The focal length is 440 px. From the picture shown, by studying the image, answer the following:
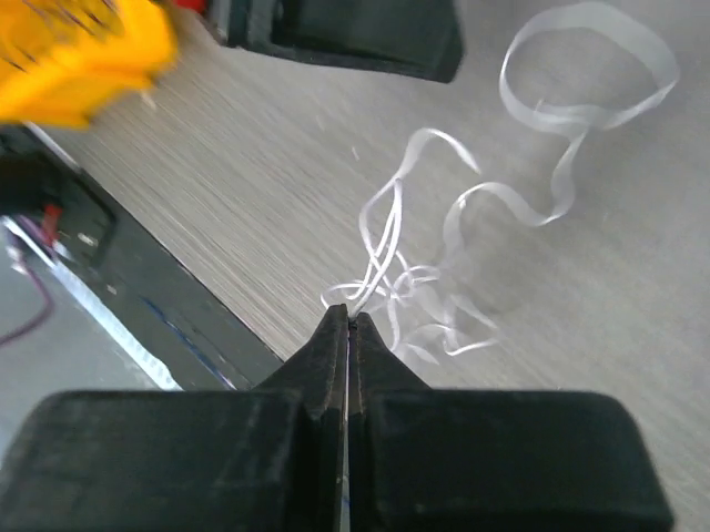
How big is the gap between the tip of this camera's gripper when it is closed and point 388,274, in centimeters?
15.9

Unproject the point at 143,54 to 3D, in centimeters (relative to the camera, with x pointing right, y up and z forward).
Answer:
(-15.5, 15.4, 31.4)

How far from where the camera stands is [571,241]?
0.254 meters

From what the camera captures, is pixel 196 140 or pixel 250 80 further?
pixel 196 140

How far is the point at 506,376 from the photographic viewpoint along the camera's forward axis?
28.6 cm

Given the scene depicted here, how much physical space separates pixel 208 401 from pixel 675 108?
27.4 cm

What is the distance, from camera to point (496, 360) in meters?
0.286

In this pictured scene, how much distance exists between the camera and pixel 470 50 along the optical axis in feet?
0.841

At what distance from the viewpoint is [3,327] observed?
1.701ft

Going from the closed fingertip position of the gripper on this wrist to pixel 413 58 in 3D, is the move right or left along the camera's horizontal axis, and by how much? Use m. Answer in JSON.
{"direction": "right", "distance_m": 0.021}

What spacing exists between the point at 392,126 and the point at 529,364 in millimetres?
178

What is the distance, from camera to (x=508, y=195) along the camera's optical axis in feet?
0.865

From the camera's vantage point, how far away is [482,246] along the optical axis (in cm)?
27.6

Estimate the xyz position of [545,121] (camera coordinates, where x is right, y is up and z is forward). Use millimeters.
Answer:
(108, 83, 248)

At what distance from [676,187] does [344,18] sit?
0.206 m

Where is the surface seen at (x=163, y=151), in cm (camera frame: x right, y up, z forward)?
(-16.5, 9.8, 36.9)

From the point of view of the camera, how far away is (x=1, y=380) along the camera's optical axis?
54.1 cm

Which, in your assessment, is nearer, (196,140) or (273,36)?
(273,36)

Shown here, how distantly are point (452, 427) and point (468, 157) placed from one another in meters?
0.257

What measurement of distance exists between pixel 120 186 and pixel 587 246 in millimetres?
388

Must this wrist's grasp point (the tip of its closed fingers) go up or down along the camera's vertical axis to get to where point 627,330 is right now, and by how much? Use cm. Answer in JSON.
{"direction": "down", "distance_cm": 2.0}

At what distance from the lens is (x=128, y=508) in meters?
0.029

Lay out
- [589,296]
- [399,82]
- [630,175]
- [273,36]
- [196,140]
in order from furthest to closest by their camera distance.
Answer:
1. [196,140]
2. [399,82]
3. [589,296]
4. [630,175]
5. [273,36]

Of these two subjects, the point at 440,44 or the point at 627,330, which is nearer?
the point at 440,44

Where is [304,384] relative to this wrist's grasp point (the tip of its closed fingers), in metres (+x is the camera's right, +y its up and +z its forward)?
(-0.007, -0.004, -0.067)

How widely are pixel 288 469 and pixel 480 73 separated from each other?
26.6 centimetres

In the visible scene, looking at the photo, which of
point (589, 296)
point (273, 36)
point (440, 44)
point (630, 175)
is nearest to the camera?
point (273, 36)
